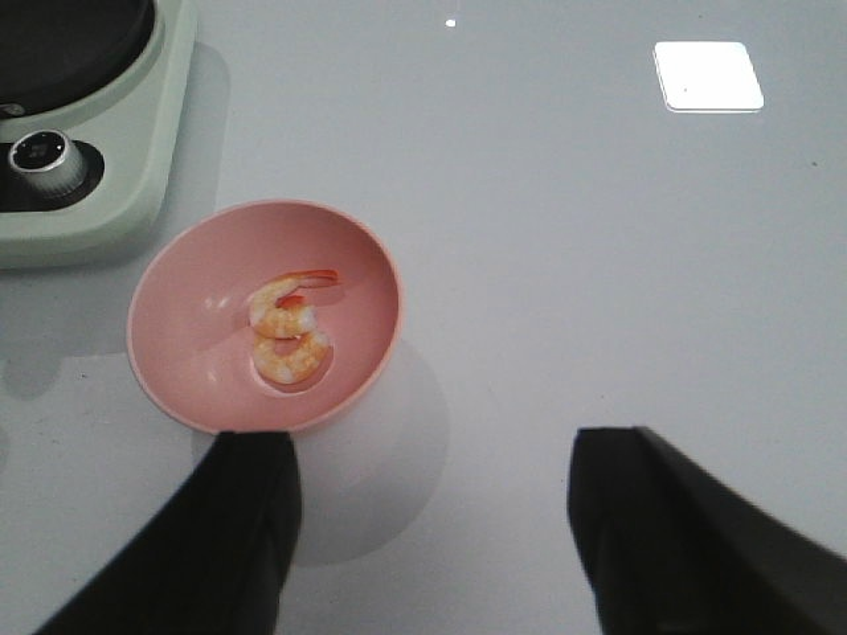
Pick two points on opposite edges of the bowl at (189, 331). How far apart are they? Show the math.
True size ≈ 13.2 cm
Opposite edges: (128, 318), (401, 313)
Size in pixels = sqrt((401 - 128)^2 + (318 - 313)^2) = 273 px
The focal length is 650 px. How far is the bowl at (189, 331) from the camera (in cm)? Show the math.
Distance from the camera = focal length * true size / size in pixels = 650 * 13.2 / 273 = 31.4 cm
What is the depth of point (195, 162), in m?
0.448
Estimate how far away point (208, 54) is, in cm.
50.2
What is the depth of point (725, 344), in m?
0.376
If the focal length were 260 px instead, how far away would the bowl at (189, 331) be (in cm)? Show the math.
Distance from the camera = focal length * true size / size in pixels = 260 * 13.2 / 273 = 12.6 cm
